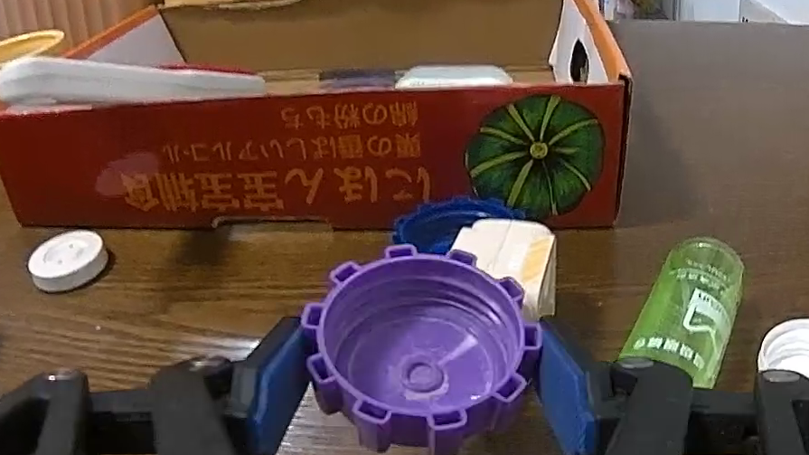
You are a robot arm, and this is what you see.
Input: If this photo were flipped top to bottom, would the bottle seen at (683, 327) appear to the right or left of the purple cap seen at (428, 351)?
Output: Right.
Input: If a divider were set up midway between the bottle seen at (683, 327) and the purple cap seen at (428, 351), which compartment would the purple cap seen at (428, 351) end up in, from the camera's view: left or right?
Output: Left.
